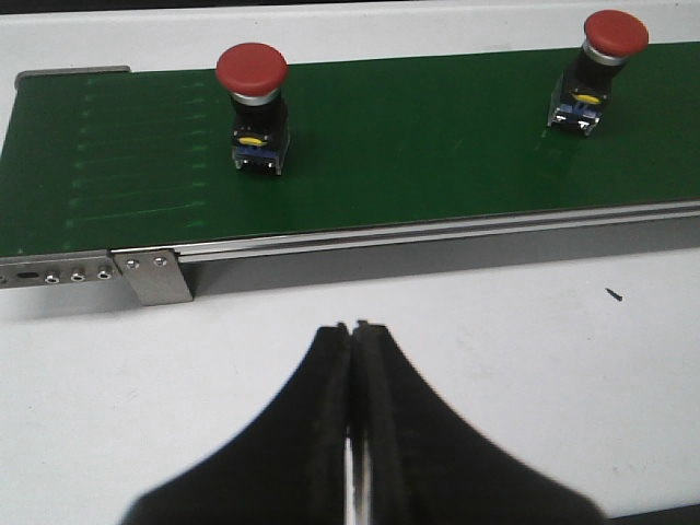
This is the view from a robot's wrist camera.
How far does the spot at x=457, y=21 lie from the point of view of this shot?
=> It's 54.2 cm away.
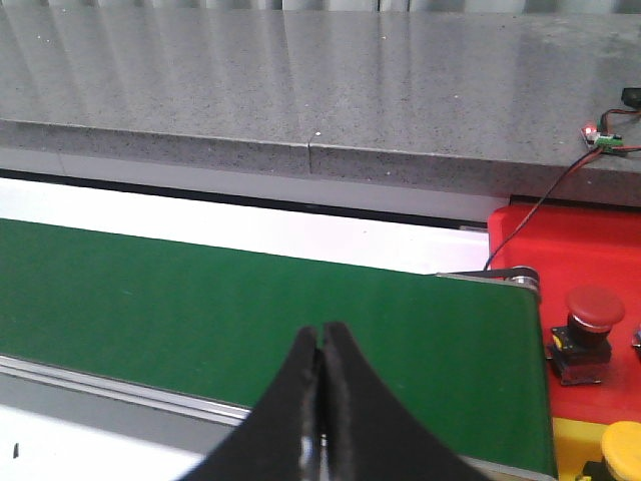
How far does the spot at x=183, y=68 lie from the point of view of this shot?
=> It's 78.2 cm away.
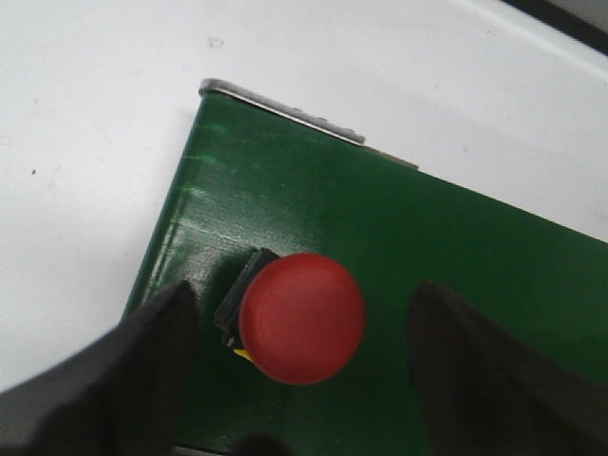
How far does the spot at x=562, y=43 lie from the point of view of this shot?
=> It's 35.6 cm away.
